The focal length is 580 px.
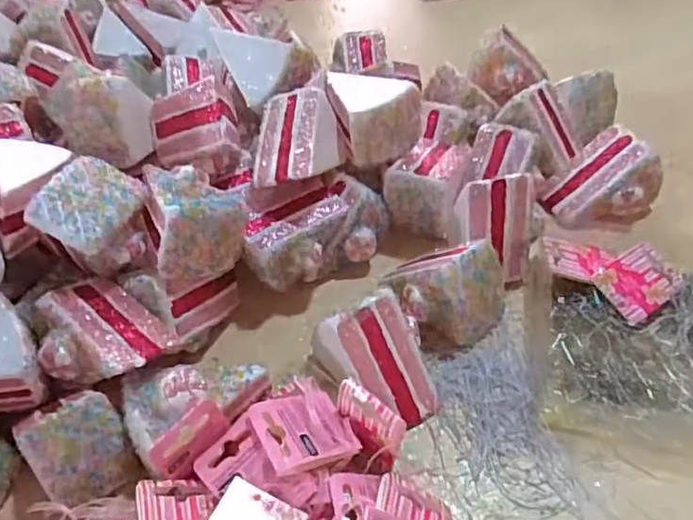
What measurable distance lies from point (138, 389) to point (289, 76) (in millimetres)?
302

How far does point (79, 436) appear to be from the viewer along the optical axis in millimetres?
315

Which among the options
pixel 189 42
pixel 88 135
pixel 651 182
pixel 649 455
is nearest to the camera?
pixel 649 455

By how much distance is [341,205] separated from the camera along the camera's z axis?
0.45 metres

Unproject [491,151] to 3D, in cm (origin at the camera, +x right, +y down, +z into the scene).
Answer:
(12.2, -9.2, 50.7)

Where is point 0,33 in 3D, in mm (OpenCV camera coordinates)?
(-341, -223, 562)

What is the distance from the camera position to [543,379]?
1.326 ft

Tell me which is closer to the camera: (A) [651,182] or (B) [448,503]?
(B) [448,503]

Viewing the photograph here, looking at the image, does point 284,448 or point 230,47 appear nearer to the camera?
point 284,448

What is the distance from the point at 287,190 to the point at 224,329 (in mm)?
116

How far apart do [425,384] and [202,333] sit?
0.16 metres

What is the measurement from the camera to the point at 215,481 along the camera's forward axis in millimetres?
314

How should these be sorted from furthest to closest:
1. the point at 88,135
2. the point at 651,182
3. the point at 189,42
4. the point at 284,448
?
the point at 189,42, the point at 651,182, the point at 88,135, the point at 284,448

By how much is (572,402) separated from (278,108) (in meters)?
0.30

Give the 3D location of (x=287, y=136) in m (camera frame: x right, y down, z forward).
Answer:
(-0.044, -0.090, 0.430)

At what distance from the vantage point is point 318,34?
79.8cm

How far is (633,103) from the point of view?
634mm

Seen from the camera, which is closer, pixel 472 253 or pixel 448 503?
pixel 448 503

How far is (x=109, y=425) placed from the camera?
1.071 feet

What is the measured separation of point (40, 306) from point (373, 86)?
292 mm

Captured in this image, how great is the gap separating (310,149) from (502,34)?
33.3 centimetres

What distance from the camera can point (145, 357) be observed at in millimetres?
336

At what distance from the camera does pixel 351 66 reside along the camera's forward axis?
62.6 centimetres
